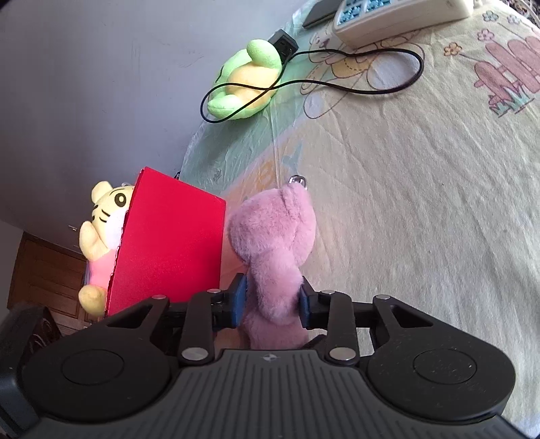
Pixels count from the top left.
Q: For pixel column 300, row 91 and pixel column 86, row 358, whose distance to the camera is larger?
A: pixel column 300, row 91
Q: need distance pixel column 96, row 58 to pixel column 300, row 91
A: 61.3cm
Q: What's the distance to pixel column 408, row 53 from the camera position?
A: 15.7cm
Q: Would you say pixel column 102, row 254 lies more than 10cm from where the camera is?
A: yes
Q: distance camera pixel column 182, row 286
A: 26.3cm
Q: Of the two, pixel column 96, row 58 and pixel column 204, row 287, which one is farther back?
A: pixel column 96, row 58
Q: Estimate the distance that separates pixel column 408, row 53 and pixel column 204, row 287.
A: 32.1cm
